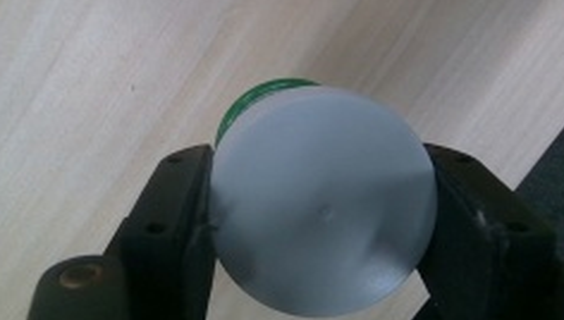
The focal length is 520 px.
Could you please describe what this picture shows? A dark gripper has its two jaws around a round, pale grey object with some green showing behind it, above a light wood-grain surface.
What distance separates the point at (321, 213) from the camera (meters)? 0.089
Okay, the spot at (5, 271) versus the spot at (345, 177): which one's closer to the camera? spot at (345, 177)
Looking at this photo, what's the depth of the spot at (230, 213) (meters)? 0.089
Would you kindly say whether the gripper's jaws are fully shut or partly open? Partly open.
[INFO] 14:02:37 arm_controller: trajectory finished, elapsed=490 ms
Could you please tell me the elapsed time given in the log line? The elapsed time in the log line is 490 ms.
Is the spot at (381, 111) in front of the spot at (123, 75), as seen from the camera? Yep
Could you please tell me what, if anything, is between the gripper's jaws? The gripper has a round, smooth, pale grey object between its jaws.
